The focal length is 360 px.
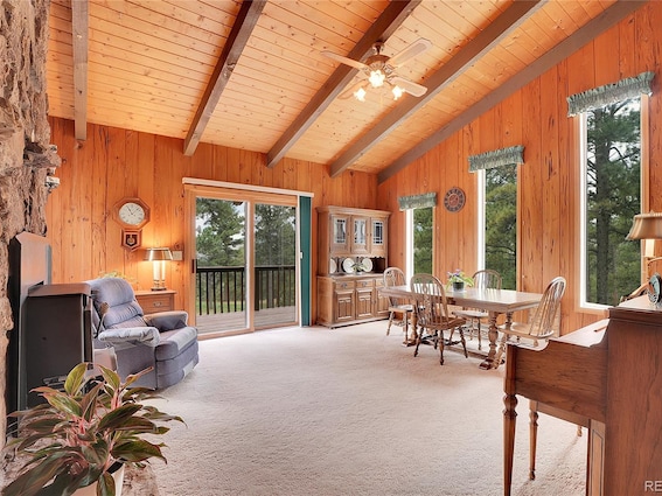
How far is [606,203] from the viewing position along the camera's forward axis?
13.2 feet

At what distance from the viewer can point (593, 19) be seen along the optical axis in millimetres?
3962

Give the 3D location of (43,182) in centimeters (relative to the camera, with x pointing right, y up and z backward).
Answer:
(-181, 41, -236)

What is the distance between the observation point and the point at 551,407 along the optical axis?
1.78m

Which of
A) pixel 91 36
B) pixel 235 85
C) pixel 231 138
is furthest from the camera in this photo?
pixel 231 138

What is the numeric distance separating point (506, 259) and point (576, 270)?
0.96 metres

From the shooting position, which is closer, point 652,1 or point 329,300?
point 652,1

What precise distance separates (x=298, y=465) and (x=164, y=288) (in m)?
3.28

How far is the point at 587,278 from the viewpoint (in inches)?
165

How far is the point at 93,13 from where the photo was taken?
315cm

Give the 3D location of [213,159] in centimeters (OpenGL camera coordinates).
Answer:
(-171, 129, -533)

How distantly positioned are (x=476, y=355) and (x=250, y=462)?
2.94 m

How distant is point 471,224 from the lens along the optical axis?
5.40 meters

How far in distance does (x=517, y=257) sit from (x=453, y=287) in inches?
49.2

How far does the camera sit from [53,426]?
1024mm

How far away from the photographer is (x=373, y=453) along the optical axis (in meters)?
2.25

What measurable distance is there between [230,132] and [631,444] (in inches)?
202

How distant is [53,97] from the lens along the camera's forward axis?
4.03 m

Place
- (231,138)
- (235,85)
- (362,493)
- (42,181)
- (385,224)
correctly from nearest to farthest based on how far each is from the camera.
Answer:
(362,493) < (42,181) < (235,85) < (231,138) < (385,224)

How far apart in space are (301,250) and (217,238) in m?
1.37

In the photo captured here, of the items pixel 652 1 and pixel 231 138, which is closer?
pixel 652 1

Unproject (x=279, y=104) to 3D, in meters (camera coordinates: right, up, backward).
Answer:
(-0.66, 1.87, -4.71)

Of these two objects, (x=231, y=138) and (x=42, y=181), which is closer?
(x=42, y=181)
